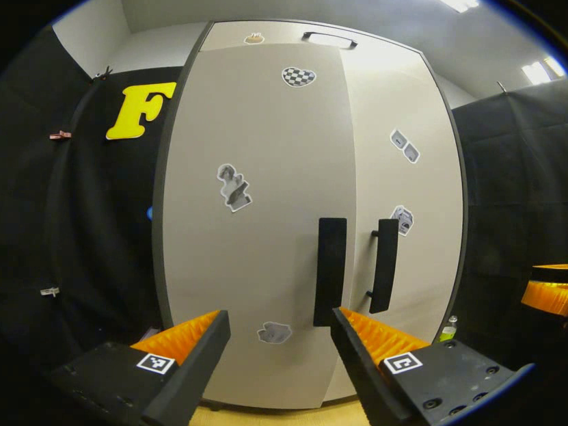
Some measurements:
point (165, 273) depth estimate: 240 mm
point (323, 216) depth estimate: 233 mm
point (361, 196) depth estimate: 242 mm
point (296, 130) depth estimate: 237 mm
